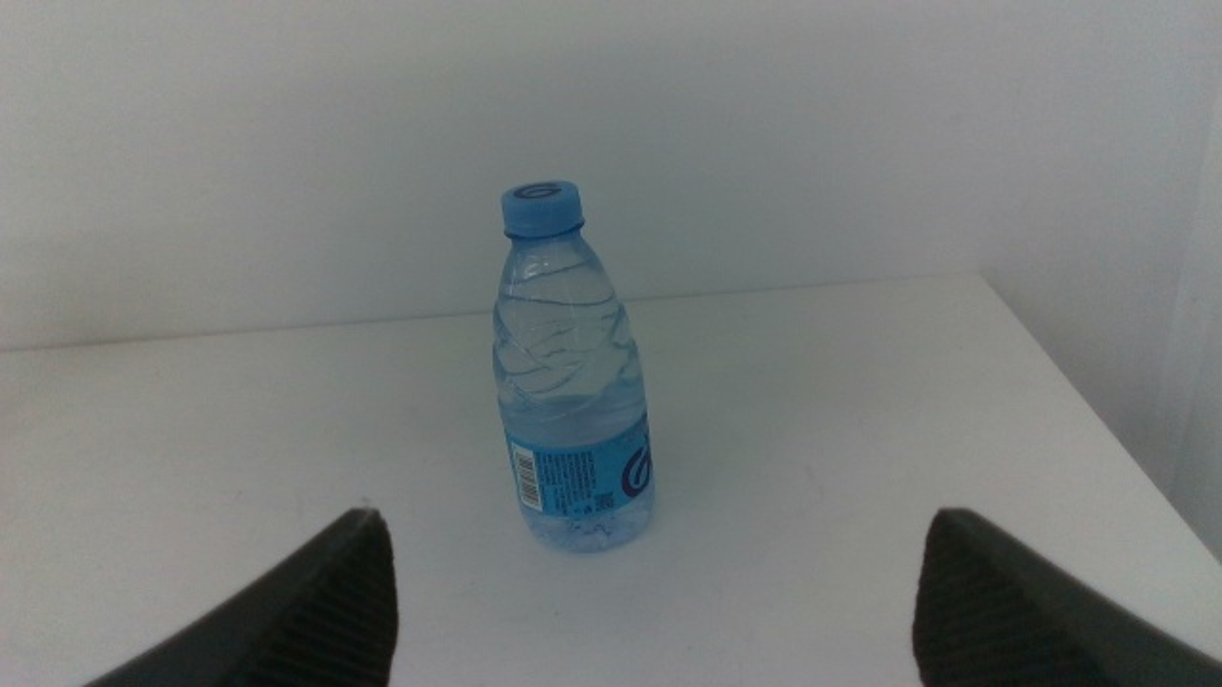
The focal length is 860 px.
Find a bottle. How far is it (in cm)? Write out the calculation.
Location: (566, 361)
Edges: (543, 184), (591, 551)
Size in the image = sqrt((591 - 543)^2 + (551 - 184)^2) = 370 px
Real size: about 16.1 cm
Depth = focal length * real size / size in the image = 860 * 16.1 / 370 = 37.4 cm
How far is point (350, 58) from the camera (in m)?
0.58
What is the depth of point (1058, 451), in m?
0.42
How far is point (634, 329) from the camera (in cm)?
60.8
